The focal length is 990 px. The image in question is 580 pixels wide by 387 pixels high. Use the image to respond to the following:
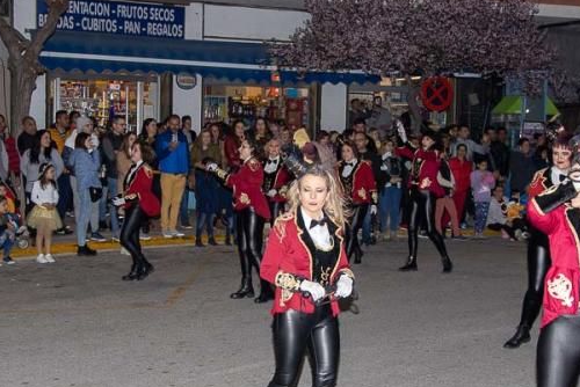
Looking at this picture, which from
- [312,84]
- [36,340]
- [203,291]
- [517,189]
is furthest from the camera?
[312,84]

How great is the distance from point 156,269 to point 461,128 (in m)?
8.33

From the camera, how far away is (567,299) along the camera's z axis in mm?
4969

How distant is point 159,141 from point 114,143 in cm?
114

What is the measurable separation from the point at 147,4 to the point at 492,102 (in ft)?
37.0

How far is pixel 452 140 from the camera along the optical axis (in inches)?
797

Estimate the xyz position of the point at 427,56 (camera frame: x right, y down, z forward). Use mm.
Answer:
(3194, -3195, 23301)

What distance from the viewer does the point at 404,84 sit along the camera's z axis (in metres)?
25.8

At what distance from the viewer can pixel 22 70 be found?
66.0 ft

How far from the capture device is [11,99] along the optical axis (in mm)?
21569

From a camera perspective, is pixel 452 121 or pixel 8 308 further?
pixel 452 121

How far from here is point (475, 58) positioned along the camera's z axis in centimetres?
2355

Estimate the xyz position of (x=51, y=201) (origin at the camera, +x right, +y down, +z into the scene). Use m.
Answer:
(-3.35, 0.11, 13.90)

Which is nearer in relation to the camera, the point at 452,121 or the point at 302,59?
the point at 302,59

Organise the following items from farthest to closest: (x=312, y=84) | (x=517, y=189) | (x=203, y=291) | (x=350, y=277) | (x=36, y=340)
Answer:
(x=312, y=84)
(x=517, y=189)
(x=203, y=291)
(x=36, y=340)
(x=350, y=277)

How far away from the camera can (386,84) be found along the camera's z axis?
1026 inches

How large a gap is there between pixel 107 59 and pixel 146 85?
1.91 metres

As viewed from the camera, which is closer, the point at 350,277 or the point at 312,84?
the point at 350,277

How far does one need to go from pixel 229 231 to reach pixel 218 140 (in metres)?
1.78

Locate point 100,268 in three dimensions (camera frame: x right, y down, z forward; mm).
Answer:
(-2621, 1034, 13661)

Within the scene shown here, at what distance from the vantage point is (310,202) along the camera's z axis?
5798 mm

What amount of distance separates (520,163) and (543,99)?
20.1ft

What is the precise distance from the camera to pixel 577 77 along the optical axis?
32.1 metres
